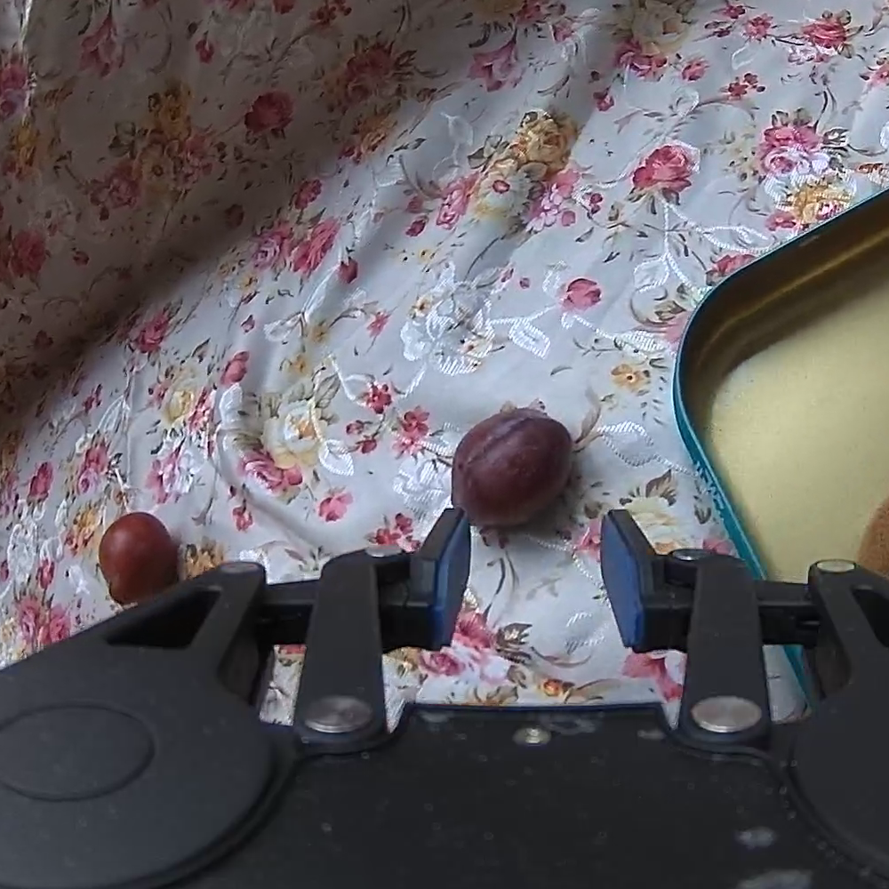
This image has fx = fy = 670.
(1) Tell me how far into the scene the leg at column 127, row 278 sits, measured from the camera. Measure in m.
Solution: I can't see the leg here.
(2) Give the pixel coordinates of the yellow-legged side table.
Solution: I'd need a view that shows the yellow-legged side table, and this one doesn't.
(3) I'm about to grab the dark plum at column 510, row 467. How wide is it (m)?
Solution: It measures about 0.036 metres.
